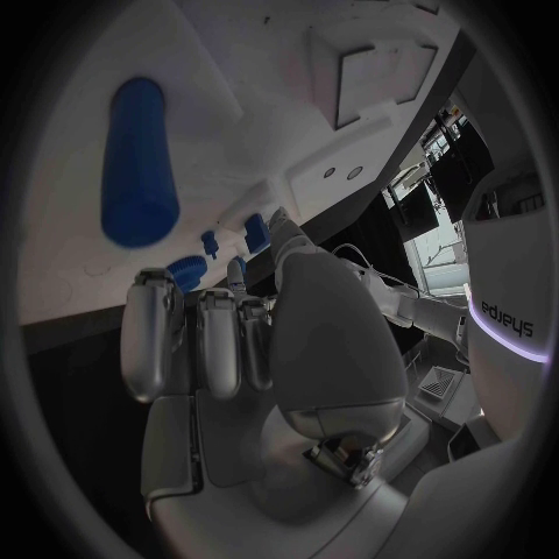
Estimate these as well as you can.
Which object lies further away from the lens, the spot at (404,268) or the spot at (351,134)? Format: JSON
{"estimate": "spot at (404,268)"}

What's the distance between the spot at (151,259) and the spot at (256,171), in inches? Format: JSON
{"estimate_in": 4.3}

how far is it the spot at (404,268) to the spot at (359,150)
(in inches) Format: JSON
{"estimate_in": 58.7}

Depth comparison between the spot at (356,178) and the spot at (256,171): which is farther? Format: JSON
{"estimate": "spot at (356,178)"}

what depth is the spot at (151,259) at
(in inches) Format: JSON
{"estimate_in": 4.5}

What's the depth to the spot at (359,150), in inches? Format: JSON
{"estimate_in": 4.5}

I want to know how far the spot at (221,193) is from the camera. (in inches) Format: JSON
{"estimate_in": 4.0}

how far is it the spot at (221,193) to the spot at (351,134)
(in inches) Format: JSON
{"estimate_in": 4.4}

